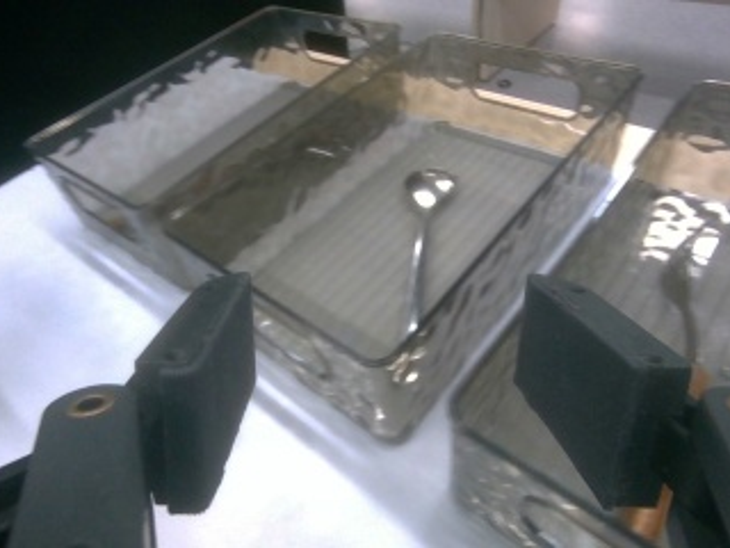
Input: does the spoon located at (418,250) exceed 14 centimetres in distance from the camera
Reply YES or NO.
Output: YES
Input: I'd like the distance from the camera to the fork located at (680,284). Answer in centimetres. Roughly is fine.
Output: roughly 29 centimetres
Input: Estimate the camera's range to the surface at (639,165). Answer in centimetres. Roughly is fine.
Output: roughly 26 centimetres
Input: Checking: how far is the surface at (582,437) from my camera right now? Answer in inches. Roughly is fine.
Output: roughly 3 inches
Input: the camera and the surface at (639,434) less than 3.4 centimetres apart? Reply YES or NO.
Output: NO
